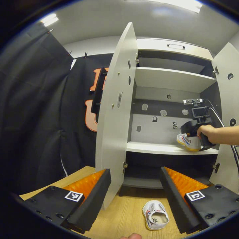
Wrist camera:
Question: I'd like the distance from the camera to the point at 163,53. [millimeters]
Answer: 497 mm

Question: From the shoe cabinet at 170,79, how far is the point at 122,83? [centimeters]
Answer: 42.6 cm

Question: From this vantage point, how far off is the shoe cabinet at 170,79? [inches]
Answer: 21.6 in

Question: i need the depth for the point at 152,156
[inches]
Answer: 25.1 in

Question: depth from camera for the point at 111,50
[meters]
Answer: 1.070 m

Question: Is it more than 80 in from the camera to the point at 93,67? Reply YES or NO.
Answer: NO

